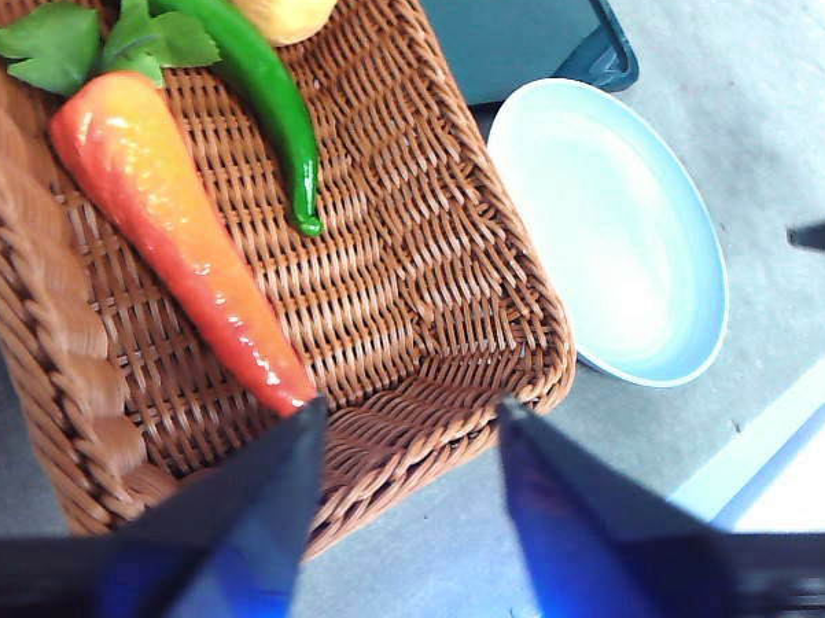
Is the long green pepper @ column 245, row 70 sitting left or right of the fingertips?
left
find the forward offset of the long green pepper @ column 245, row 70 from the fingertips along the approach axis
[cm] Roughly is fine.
17
